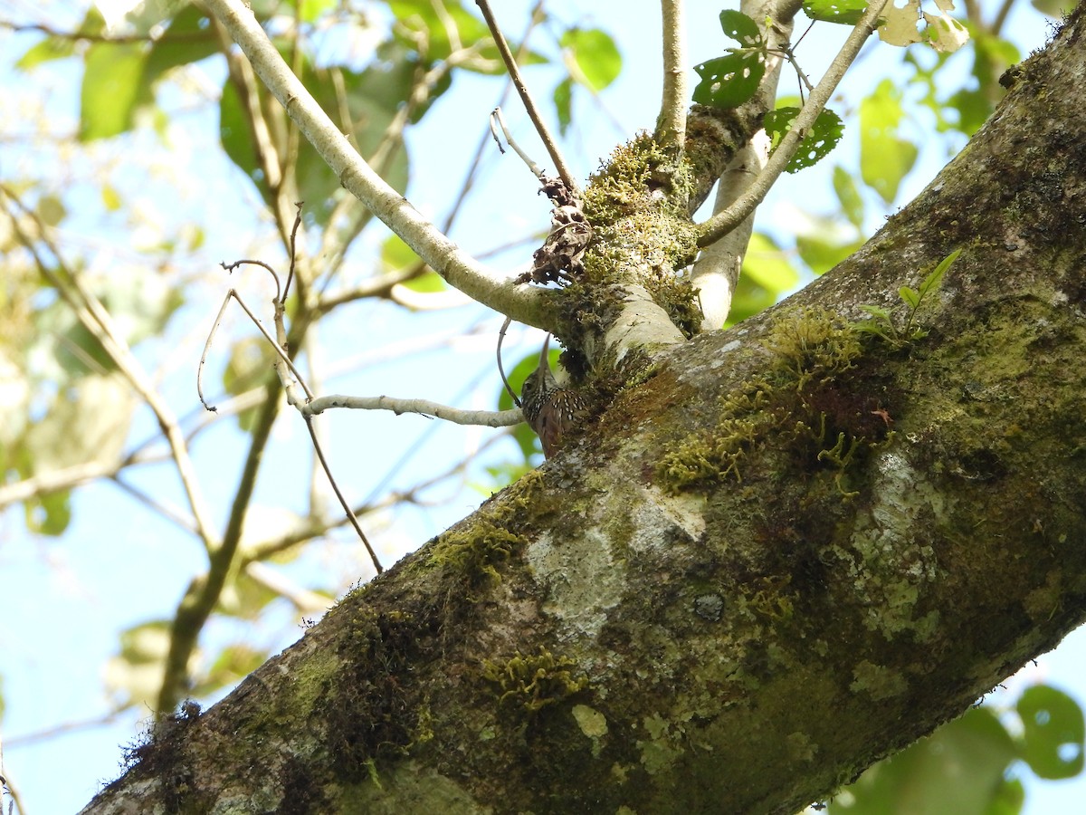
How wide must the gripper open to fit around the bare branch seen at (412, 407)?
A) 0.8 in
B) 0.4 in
B)
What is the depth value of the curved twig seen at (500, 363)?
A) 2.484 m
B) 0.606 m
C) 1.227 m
C)
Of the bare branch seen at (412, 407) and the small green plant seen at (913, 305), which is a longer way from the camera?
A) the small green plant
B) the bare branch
B)
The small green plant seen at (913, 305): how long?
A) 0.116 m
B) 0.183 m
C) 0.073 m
C)
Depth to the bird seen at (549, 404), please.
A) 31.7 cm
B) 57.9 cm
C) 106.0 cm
C)
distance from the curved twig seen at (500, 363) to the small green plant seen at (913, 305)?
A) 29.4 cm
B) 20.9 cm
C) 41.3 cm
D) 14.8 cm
C)
